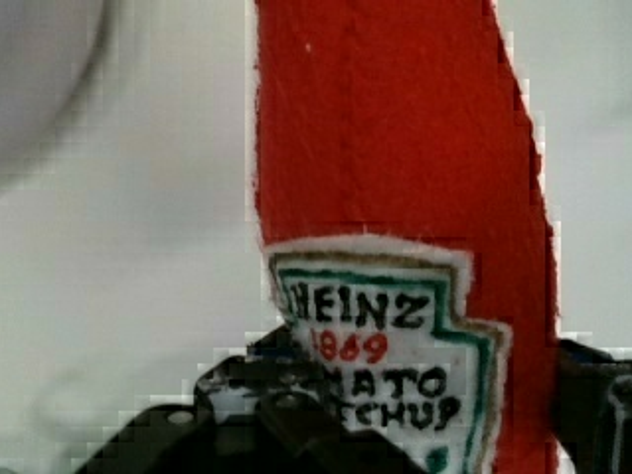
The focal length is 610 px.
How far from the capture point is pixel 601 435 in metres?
0.12

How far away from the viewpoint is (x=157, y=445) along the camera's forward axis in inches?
3.73

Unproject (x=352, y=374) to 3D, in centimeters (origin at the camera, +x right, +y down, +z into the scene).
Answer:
(0.8, 2.9, 12.8)

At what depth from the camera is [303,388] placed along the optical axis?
11.6 centimetres

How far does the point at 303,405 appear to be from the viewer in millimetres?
108

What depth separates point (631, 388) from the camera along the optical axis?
0.12 m

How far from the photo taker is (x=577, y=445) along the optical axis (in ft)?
0.44

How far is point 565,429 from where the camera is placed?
139mm

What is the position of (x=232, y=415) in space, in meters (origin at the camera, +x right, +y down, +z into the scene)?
(-0.015, 0.033, 0.111)

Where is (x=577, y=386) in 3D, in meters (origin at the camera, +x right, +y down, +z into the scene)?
(0.056, 0.032, 0.133)

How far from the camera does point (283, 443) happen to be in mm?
98

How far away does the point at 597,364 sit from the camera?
13.4 centimetres
